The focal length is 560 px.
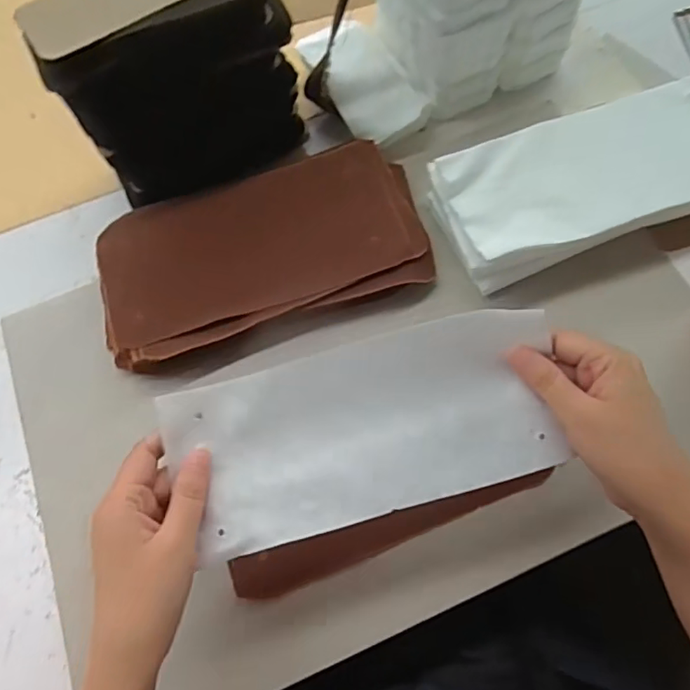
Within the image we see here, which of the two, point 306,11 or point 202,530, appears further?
point 306,11

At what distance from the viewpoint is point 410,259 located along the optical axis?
1.516 feet

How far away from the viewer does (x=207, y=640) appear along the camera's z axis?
371 millimetres

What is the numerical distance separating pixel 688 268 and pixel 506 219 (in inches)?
6.65

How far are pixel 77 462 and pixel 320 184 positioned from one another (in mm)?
313

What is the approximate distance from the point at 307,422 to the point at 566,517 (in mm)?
207

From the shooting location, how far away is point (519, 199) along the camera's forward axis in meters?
0.46

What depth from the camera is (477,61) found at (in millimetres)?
506

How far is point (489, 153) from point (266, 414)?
28.6cm

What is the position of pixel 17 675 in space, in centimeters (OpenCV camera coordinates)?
(-22.5, 22.7, 38.5)

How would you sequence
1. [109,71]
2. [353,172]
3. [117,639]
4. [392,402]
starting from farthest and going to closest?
1. [353,172]
2. [109,71]
3. [392,402]
4. [117,639]

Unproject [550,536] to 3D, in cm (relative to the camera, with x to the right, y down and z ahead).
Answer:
(15.0, 14.0, 40.8)

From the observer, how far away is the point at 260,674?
14.44 inches

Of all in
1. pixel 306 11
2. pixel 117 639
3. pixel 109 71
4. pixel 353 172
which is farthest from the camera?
pixel 306 11

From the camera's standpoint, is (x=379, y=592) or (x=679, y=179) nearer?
(x=379, y=592)

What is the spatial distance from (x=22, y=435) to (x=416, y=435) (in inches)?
12.78

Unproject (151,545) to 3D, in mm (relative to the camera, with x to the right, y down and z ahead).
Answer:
(-109, 113, 315)

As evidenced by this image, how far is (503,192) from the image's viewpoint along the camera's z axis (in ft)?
1.50

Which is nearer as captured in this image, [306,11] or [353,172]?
[353,172]

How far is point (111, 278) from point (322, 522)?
284mm

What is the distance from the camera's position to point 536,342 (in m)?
0.35

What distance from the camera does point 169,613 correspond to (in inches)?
12.28

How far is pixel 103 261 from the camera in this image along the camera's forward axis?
48.5 centimetres
